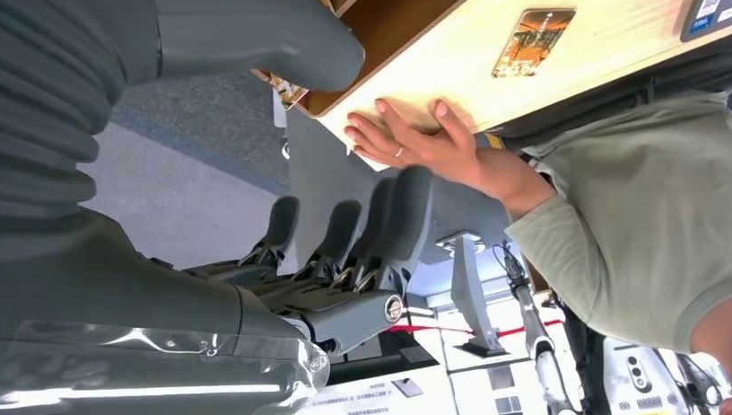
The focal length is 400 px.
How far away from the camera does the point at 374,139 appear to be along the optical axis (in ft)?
1.55

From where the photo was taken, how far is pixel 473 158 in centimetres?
53.2

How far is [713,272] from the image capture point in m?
0.51

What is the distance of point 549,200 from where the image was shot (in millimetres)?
603

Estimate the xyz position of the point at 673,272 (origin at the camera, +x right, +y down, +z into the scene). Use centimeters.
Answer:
(42.0, 8.9, 54.0)

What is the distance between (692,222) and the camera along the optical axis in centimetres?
54.6

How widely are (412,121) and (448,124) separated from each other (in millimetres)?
46

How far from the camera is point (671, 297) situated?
21.14 inches

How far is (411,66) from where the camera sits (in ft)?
1.31

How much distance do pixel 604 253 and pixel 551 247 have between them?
8.0 centimetres

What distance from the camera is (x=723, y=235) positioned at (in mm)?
521

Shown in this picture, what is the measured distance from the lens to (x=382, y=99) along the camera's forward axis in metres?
0.44

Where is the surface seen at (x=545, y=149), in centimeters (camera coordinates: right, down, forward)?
(37.7, -12.1, 83.4)

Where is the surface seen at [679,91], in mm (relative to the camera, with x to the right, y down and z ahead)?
(546, -203, 687)
